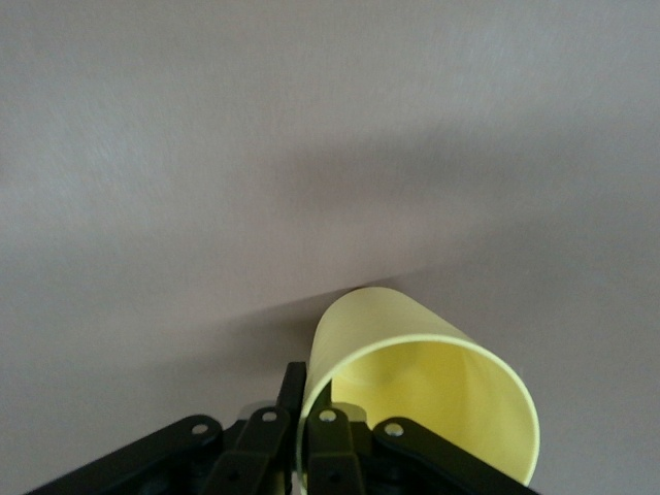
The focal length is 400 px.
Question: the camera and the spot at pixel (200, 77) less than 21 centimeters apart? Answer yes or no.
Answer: Yes

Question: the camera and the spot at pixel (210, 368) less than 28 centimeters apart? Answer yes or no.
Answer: Yes

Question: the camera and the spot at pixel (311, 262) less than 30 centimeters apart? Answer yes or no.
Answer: Yes

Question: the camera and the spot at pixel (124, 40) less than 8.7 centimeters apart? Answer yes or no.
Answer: No

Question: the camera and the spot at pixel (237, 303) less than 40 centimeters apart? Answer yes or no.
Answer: Yes

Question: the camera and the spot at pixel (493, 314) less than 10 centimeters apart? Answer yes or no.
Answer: No

